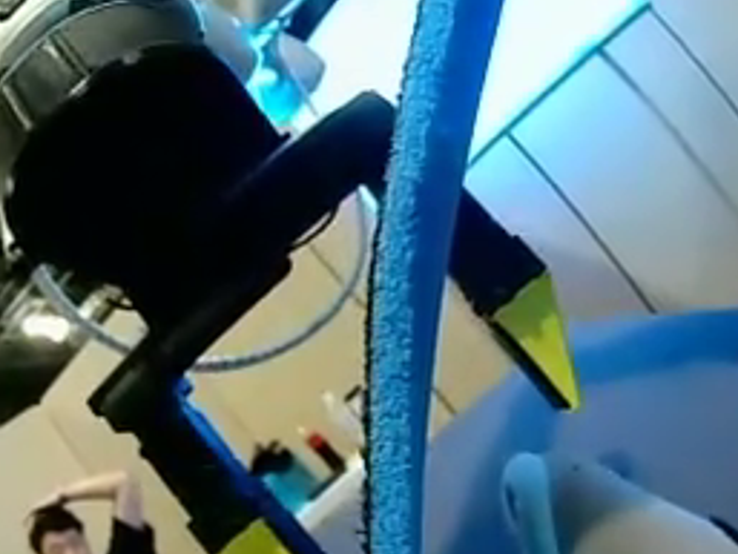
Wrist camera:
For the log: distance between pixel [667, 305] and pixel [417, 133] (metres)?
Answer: 2.222
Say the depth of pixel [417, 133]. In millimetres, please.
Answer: 69
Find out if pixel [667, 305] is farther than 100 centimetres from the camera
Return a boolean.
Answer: true
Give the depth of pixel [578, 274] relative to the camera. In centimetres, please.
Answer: 207.0
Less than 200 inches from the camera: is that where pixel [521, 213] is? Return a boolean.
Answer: true
